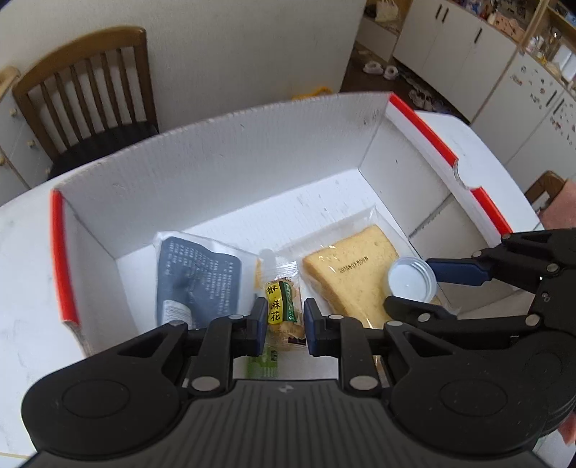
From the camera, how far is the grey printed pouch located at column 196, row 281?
6.5 inches
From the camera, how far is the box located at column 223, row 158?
7.3 inches
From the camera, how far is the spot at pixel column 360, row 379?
2.4 inches
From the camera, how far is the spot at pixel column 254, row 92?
39.4 inches
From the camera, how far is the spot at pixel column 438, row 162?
7.5 inches
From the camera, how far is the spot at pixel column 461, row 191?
7.1 inches
